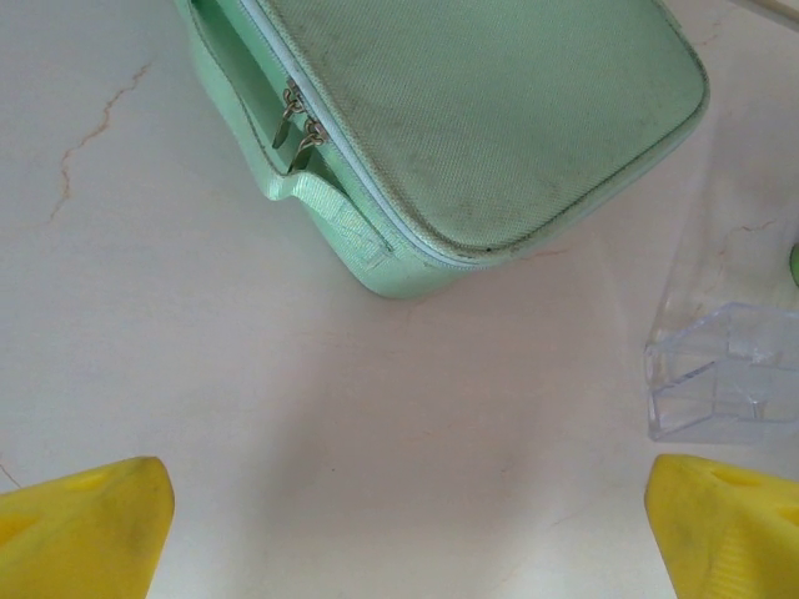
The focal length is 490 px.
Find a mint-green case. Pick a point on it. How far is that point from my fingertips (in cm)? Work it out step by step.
Where the fingertips would meet: pixel (408, 481), depth ~ 9.4 cm
Mint-green case: pixel (499, 112), depth ~ 21.6 cm
Ahead = object depth - fingertip depth = 21.6 - 9.4 = 12.2 cm
Right of the fingertips ~ 4.2 cm
Down from the fingertips ~ -11.7 cm
Total distance = sqrt(ahead**2 + right**2 + down**2) = sqrt(12.2**2 + 4.2**2 + (-11.7)**2) = 17.4 cm
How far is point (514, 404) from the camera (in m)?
0.291
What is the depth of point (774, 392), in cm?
37.3
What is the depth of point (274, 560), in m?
0.230
